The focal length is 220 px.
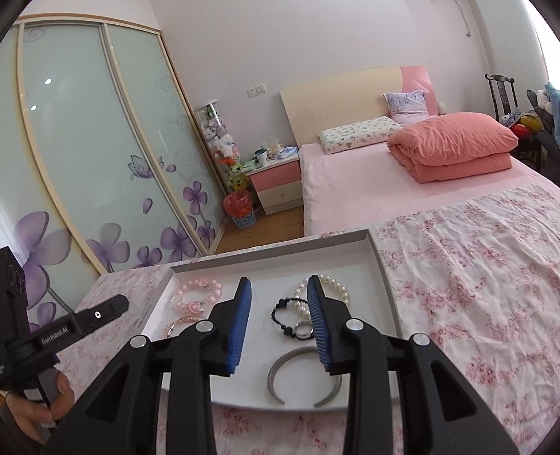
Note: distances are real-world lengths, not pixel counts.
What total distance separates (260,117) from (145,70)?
3.901 ft

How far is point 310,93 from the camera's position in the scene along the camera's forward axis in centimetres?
173.1

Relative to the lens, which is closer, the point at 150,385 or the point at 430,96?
the point at 150,385

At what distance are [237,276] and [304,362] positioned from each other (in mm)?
172

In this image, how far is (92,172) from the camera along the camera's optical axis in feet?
2.829

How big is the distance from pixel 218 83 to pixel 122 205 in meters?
1.479

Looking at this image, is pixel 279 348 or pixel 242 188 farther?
pixel 242 188

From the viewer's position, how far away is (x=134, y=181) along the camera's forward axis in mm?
1177

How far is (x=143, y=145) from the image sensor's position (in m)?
1.265

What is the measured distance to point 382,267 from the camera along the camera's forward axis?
0.711ft

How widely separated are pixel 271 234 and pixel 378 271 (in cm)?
158.7

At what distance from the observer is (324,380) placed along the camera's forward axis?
16.5 cm

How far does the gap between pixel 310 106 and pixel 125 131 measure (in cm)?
151.8

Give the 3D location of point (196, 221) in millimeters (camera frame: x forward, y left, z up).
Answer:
(1746, 677, 49)

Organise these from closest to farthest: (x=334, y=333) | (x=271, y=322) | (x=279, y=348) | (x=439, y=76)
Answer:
(x=334, y=333), (x=279, y=348), (x=271, y=322), (x=439, y=76)

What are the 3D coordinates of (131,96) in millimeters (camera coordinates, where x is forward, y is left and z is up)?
(1138, 1060, 934)

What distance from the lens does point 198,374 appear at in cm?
5.3

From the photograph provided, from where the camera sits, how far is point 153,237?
1.275 meters

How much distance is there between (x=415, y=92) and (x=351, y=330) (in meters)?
2.277

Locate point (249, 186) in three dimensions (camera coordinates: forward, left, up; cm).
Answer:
(210.3, 29.2, 38.6)

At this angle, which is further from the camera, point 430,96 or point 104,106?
point 430,96

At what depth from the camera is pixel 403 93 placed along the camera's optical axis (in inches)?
59.88

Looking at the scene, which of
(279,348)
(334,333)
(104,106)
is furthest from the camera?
(104,106)
